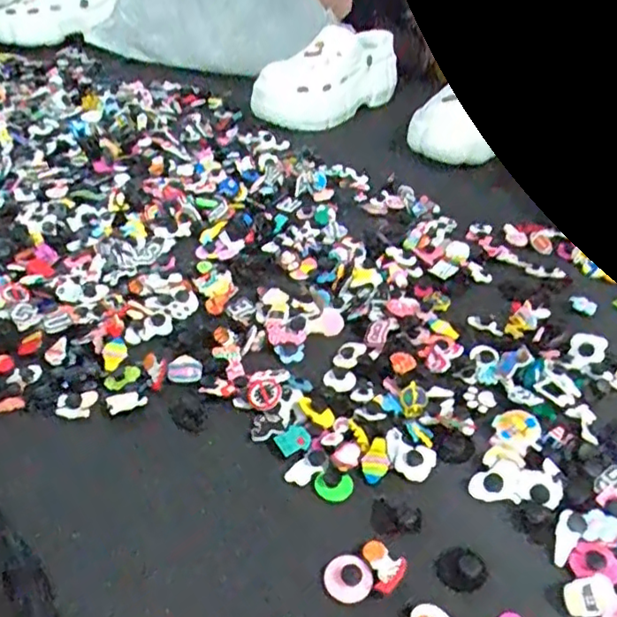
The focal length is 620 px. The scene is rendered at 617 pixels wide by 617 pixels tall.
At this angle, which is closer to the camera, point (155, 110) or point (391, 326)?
point (391, 326)

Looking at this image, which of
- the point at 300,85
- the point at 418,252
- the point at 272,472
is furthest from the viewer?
the point at 300,85

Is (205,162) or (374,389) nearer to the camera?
(374,389)

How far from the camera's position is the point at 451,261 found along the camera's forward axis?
607mm

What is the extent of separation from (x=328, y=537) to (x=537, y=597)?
0.120 metres

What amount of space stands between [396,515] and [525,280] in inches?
12.09

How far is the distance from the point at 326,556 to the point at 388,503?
52 millimetres

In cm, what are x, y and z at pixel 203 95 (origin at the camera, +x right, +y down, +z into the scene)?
(-16.4, -33.5, 97.2)

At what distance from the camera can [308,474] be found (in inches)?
15.93

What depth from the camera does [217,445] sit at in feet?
1.382

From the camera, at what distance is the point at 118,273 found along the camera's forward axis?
22.54 inches

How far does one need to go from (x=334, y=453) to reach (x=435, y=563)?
0.092 meters

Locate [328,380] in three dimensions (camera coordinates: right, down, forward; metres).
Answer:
(0.015, 0.055, 0.476)

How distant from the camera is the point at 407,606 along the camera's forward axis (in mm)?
333

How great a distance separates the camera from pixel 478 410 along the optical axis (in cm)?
44.9

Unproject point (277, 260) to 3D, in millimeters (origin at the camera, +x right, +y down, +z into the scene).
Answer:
(-30, -46, 596)

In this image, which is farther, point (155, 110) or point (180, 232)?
point (155, 110)

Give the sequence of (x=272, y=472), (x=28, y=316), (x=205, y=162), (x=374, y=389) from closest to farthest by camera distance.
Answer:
(x=272, y=472), (x=374, y=389), (x=28, y=316), (x=205, y=162)

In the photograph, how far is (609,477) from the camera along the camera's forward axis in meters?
0.398

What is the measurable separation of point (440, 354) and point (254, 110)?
0.544 metres

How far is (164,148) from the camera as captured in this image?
2.649ft

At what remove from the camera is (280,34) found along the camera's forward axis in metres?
1.024

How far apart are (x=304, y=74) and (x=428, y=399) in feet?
1.904
